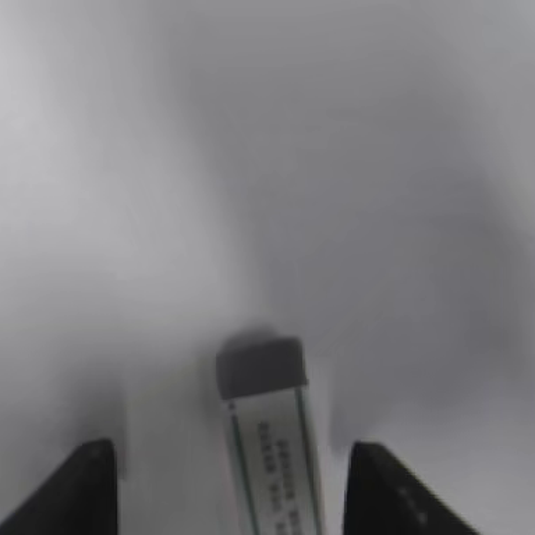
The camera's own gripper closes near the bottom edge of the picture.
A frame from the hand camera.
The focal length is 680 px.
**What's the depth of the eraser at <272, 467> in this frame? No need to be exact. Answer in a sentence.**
I'd estimate 13 cm.

